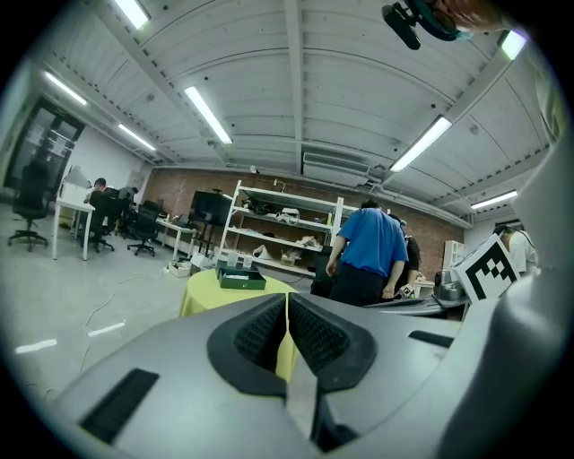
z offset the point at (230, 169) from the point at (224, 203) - 1.7 feet.
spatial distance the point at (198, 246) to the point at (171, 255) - 2.5 feet.
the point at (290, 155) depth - 9.8 feet.
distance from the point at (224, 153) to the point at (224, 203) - 5.0 feet.
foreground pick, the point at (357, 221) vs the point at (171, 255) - The point at (357, 221).
